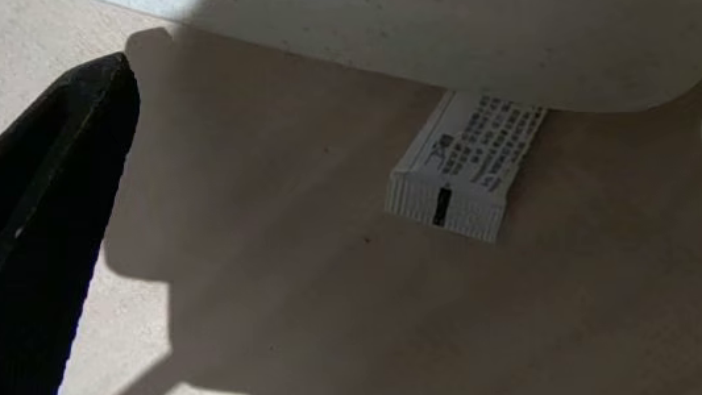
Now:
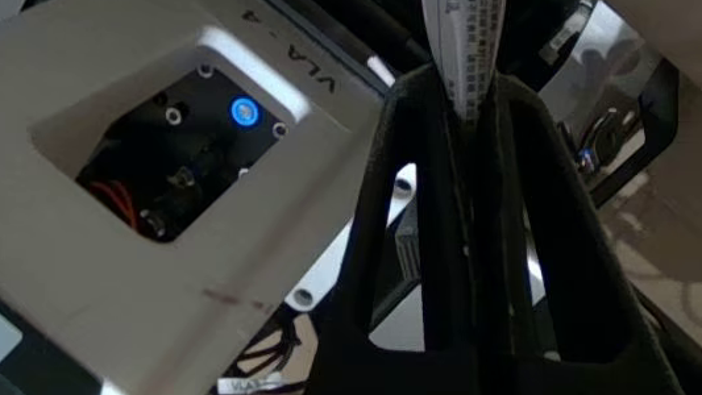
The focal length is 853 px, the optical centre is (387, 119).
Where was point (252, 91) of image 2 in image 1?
out of view
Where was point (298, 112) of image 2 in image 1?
out of view
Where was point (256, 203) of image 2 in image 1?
out of view
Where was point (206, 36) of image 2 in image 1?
out of view
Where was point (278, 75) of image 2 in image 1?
out of view
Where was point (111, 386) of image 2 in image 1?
out of view
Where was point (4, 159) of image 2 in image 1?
out of view
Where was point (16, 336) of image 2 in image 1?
out of view
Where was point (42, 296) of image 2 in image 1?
out of view
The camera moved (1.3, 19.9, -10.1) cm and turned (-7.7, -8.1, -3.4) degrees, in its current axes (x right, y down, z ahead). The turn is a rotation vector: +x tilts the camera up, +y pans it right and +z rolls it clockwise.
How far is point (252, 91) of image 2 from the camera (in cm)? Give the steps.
Match in image 1: out of view, so can't triangulate
Depth: about 42.5 cm
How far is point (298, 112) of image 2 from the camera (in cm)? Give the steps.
Match in image 1: out of view, so can't triangulate
Depth: about 40.6 cm
